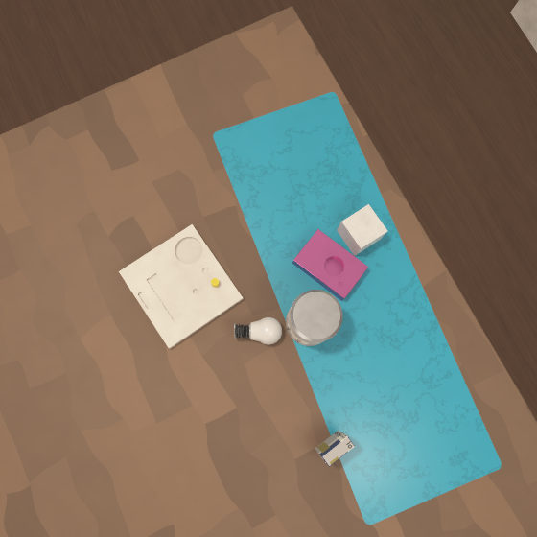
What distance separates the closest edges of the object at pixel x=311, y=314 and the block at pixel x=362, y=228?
10cm.
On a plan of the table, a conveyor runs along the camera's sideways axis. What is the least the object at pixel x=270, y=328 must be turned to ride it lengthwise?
0 degrees.
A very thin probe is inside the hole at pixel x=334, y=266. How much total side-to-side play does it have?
3cm.
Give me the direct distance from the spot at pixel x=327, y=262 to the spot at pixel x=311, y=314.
15cm.
